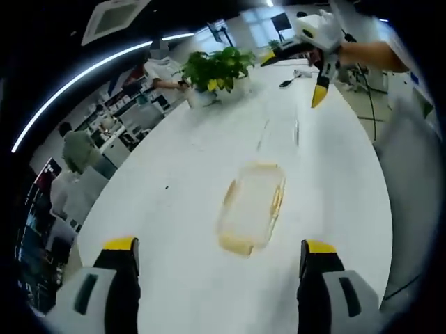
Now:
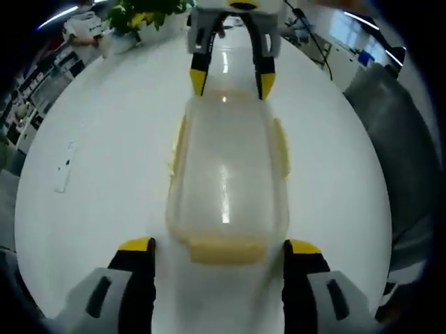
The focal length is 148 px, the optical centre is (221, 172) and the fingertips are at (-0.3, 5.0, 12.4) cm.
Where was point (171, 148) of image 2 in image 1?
[226, 194]
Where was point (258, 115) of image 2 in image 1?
[274, 183]
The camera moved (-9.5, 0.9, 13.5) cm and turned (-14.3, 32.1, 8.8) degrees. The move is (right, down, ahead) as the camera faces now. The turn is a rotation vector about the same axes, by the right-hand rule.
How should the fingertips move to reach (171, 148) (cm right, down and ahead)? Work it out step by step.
In image 1: (226, 194)
Lens distortion: too large to triangulate
Estimated depth: about 15.8 cm
Right of the camera: about -5.5 cm
Down from the camera: about -2.7 cm
From the fingertips = (right, down, depth) - fingertips = (-5.5, -2.7, 15.8) - (-0.3, 5.0, 12.4) = (-5.2, -7.7, 3.4) cm
Between the fingers? no
